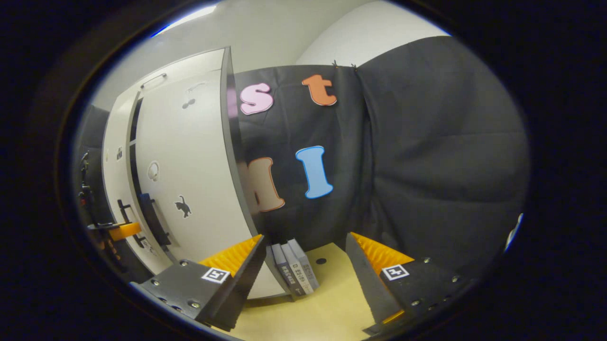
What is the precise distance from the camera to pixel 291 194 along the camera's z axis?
0.808 m

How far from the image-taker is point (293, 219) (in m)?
0.816

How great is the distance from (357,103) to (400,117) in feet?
1.055

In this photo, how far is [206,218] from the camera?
0.278 metres

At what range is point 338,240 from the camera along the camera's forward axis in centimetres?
90.5

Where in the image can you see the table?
(313, 312)

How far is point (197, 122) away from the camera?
0.881 feet

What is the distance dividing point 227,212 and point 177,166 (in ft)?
0.548

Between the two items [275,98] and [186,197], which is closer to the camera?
[186,197]

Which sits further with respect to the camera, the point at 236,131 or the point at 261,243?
the point at 236,131

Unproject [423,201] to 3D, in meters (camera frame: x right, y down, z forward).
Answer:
(0.611, 0.162, 0.597)

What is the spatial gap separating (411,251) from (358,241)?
0.898m

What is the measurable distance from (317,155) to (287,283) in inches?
28.00

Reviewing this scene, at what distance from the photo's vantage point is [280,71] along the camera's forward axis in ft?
2.667

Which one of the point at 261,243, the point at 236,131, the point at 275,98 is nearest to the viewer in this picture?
the point at 261,243

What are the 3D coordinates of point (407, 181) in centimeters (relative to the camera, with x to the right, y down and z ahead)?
(55.0, 4.5, 68.2)

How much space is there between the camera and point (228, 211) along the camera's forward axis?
30.0cm

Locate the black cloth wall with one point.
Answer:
(427, 156)

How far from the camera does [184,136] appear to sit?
0.255 m
